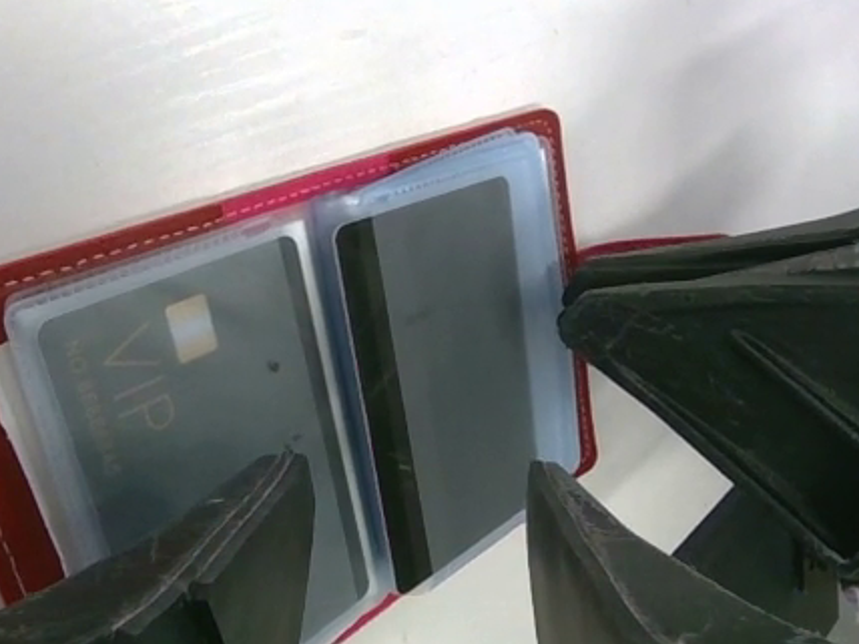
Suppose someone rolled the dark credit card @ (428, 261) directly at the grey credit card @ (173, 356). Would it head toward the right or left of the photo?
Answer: left
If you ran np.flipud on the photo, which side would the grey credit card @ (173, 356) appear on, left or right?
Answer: left
